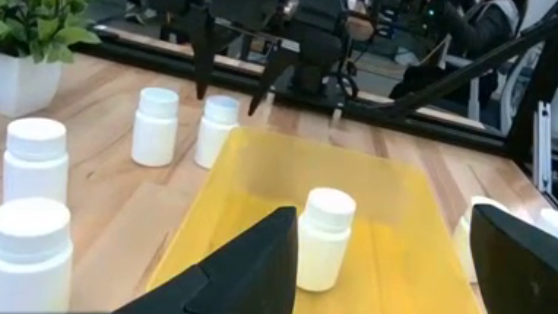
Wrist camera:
[request] What is the distance between the camera and point (35,231)? Use a full sentence.
[reply] Seen from the camera, point (35,231) lies at a depth of 0.26 m.
[request] Which is at less depth: point (237,72) or point (180,291)? Use a full sentence.
[reply] Out of point (237,72) and point (180,291), closest to the camera is point (180,291).
[request] i need the depth for point (130,241)
Use a full sentence.
[reply] The z-distance from the camera to point (130,241) is 0.38 m.
